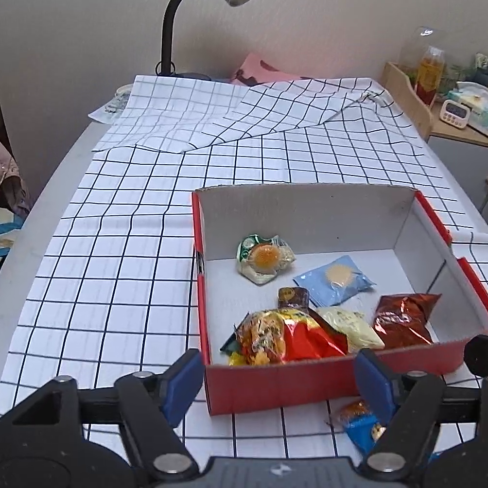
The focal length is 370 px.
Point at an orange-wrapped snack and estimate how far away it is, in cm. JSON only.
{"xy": [274, 336], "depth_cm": 30.6}
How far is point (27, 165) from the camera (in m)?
1.050
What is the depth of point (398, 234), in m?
0.491
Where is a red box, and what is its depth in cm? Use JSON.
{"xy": [387, 227], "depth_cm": 47.9}
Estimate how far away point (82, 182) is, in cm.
54.0
